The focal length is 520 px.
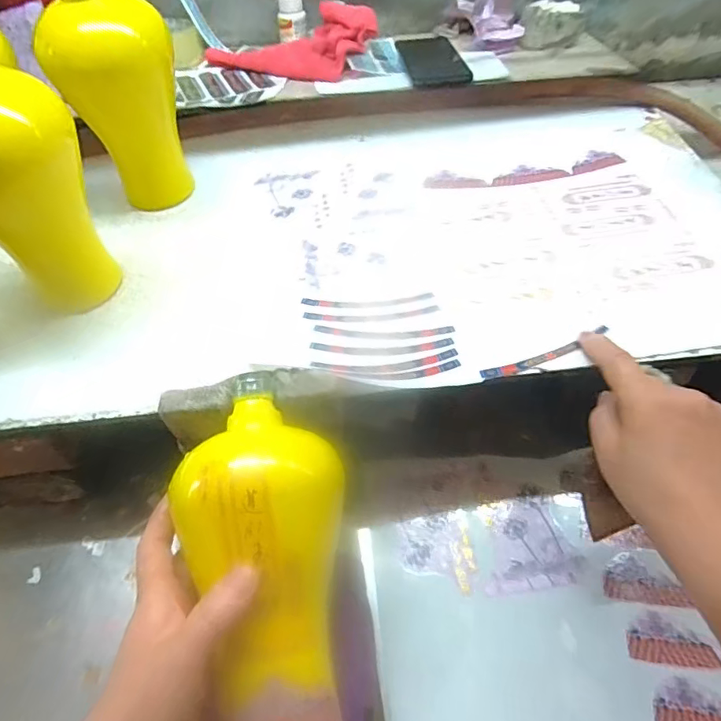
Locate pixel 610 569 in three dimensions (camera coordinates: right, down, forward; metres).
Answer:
(0.202, 0.169, 0.418)

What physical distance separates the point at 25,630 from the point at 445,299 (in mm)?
427

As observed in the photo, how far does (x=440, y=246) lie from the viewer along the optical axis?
47.4cm

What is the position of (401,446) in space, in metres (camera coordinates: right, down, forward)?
(0.038, 0.080, 0.481)

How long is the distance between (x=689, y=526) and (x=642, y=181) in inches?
14.22

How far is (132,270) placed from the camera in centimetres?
47.7

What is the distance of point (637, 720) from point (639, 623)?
64 mm

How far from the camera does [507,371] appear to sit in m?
0.38

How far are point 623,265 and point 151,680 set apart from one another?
44.6cm

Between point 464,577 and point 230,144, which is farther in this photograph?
point 230,144

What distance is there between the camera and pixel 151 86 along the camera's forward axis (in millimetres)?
455

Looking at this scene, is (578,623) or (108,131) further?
(108,131)

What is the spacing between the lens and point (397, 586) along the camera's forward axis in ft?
1.35

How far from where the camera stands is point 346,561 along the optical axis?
0.42 m

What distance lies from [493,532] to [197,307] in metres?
0.32

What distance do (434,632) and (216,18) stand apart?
0.81m

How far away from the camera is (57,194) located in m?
0.38

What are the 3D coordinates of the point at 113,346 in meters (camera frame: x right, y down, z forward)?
(-0.202, -0.011, 0.424)

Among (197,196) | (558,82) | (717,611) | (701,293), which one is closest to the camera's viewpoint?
(717,611)

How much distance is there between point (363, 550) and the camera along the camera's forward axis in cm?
42.7

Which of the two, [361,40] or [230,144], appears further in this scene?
[361,40]

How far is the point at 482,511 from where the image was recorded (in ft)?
1.48

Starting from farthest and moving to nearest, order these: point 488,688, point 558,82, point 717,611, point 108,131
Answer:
point 558,82
point 108,131
point 488,688
point 717,611
